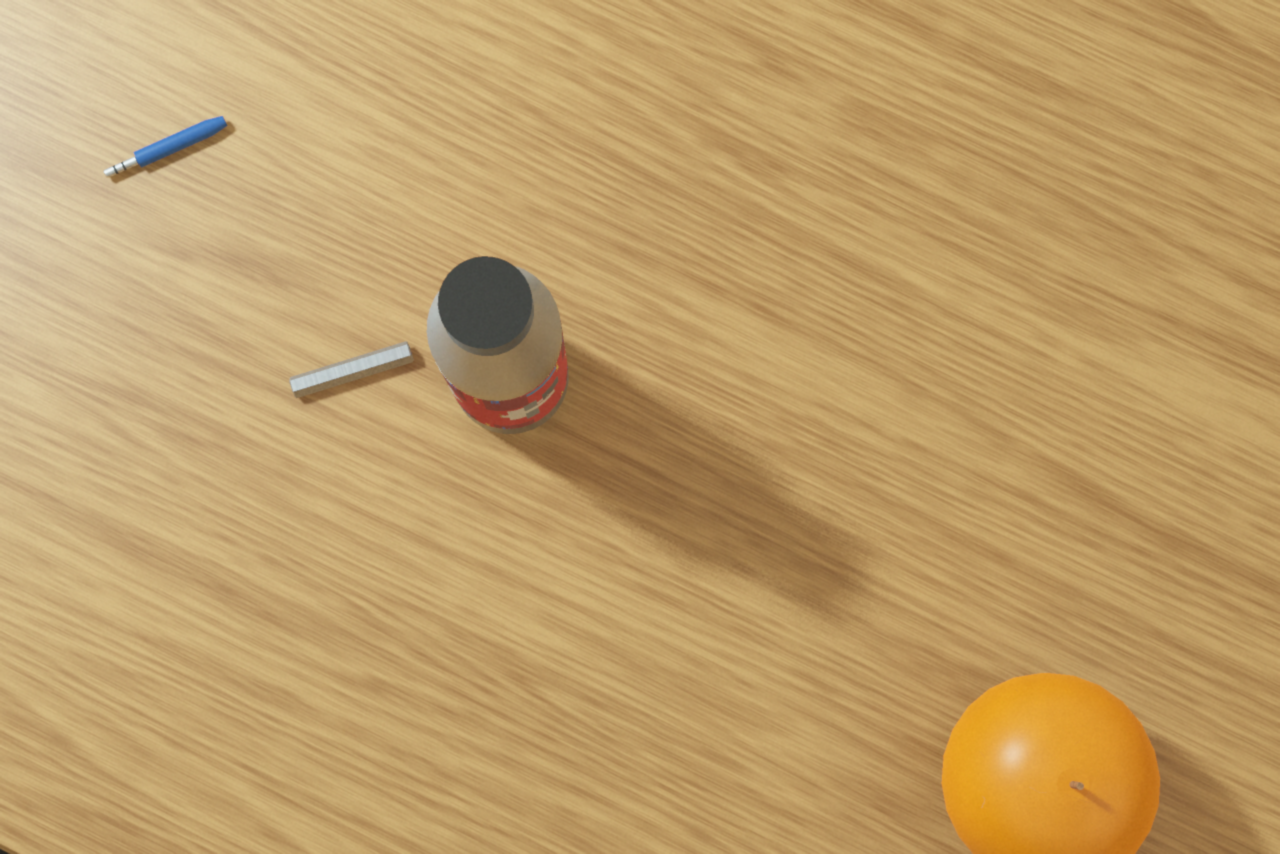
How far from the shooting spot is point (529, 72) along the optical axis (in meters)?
0.755

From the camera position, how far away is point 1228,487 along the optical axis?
0.734m

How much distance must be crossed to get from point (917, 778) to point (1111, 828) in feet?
0.289

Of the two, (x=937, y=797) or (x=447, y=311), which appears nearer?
(x=447, y=311)

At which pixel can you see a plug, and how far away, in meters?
(170,145), 0.743 meters

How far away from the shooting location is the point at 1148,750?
2.182ft

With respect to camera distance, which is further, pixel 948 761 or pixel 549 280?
pixel 549 280

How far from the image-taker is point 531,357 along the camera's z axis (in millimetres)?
627

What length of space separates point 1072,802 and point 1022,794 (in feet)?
0.055

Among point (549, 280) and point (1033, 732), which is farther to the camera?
point (549, 280)

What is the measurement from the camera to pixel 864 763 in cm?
71.8

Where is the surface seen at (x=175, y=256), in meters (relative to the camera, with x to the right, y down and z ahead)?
(-0.182, -0.067, 0.743)

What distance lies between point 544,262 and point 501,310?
0.485 ft

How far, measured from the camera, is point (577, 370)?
738 millimetres

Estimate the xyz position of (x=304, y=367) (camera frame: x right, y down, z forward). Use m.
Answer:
(-0.131, -0.023, 0.737)

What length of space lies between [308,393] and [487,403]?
104mm

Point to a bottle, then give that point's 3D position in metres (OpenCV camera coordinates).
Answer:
(499, 344), at (-0.044, -0.026, 0.597)

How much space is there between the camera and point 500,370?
624 mm

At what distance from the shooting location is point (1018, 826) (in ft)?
2.137
